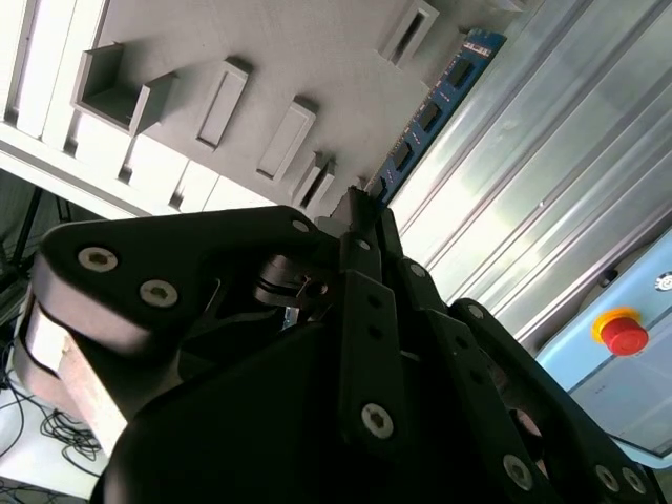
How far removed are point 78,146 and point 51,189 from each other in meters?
0.04

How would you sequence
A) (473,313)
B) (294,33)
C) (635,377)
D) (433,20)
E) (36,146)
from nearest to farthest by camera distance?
1. (473,313)
2. (433,20)
3. (294,33)
4. (36,146)
5. (635,377)

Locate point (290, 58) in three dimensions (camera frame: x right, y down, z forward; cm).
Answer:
(-2.7, -11.6, 25.4)

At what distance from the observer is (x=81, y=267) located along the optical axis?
0.07 metres

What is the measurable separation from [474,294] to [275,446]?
319mm

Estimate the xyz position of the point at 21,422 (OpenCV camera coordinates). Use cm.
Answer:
(-117.0, 65.0, 153.7)

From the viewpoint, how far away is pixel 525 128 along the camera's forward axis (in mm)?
281

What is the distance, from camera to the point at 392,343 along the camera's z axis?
8.6cm

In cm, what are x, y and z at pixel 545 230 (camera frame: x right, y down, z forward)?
(16.4, -1.4, 32.2)

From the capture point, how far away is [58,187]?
0.31m

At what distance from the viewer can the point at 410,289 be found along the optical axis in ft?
0.39

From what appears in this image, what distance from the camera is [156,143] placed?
0.951ft

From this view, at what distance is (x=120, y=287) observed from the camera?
0.07m

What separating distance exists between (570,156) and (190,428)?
312 mm

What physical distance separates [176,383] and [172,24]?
0.797 feet

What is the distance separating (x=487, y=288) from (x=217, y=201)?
231 mm

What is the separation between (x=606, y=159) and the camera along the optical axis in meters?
0.29

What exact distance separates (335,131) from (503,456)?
0.779 feet

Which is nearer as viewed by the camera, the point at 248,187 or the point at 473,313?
the point at 473,313

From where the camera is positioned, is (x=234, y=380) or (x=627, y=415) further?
(x=627, y=415)

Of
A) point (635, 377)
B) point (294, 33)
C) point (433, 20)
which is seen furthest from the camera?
point (635, 377)

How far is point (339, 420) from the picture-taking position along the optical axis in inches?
2.54

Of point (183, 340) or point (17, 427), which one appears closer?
point (183, 340)
